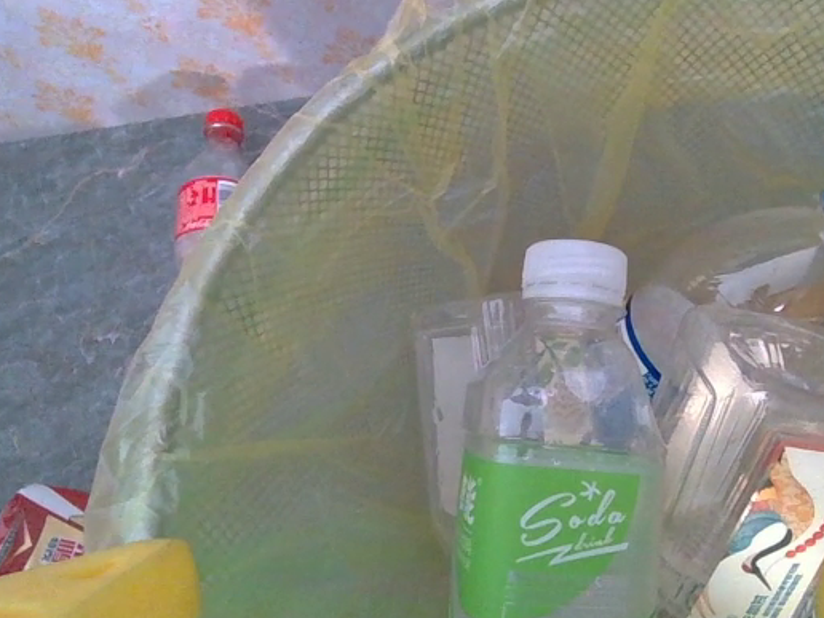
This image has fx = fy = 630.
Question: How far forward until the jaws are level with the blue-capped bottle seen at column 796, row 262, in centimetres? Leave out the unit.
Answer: 11.9

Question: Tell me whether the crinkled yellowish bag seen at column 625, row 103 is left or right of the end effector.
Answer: right

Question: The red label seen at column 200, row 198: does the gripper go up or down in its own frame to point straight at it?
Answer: down

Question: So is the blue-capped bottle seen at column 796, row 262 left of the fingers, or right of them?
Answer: right

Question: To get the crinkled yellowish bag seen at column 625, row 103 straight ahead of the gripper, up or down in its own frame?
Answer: up

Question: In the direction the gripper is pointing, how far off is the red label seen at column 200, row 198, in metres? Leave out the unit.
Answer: 0.387

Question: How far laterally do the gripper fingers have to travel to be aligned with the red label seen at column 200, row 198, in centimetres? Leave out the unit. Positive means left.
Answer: 22.6

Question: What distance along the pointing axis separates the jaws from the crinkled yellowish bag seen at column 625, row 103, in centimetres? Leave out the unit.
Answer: 14.4

